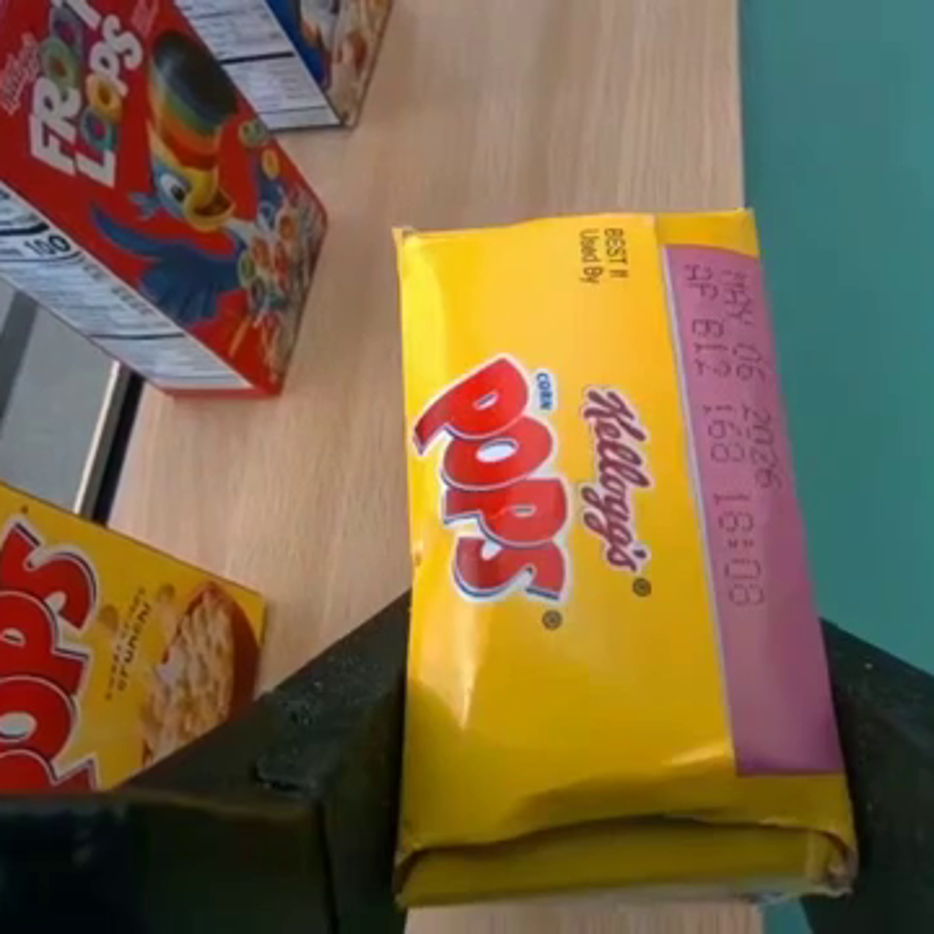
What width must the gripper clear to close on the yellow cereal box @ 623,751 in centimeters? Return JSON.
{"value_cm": 3.9}
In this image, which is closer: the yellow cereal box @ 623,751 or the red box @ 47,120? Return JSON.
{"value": "yellow cereal box"}
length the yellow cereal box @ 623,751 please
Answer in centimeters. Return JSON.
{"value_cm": 7.1}
